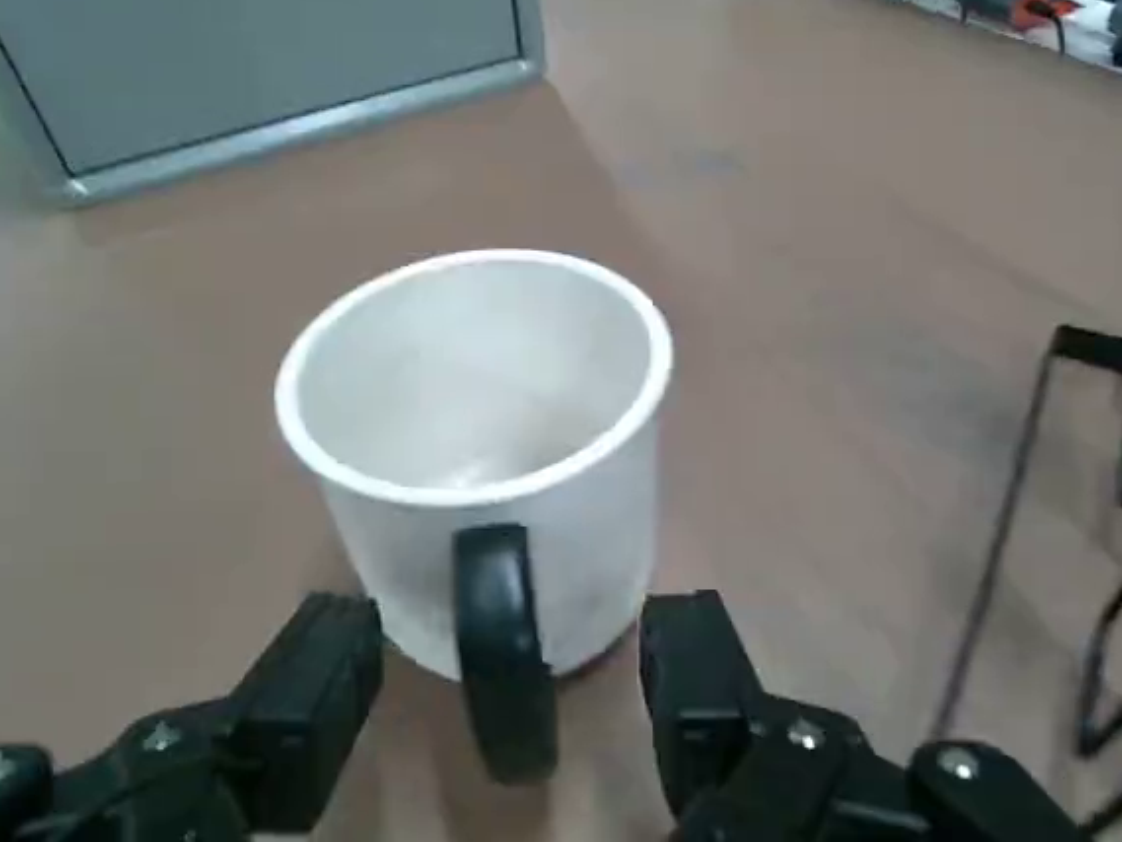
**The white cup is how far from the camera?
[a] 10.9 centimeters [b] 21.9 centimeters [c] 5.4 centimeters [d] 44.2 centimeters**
[b]

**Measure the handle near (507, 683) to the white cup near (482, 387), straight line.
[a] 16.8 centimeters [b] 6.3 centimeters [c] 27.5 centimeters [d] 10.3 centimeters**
[d]

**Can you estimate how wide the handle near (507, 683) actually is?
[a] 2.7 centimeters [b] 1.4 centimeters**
[b]

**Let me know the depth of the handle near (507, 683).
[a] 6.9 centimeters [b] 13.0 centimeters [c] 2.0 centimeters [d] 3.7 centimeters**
[b]

